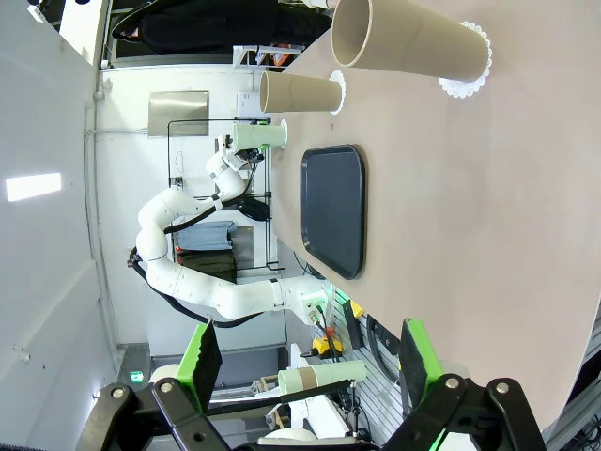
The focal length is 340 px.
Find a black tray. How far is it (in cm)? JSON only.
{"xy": [332, 188], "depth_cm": 72.8}
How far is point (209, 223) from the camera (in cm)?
438.2
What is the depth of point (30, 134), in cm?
217.7
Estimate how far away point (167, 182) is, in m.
4.13
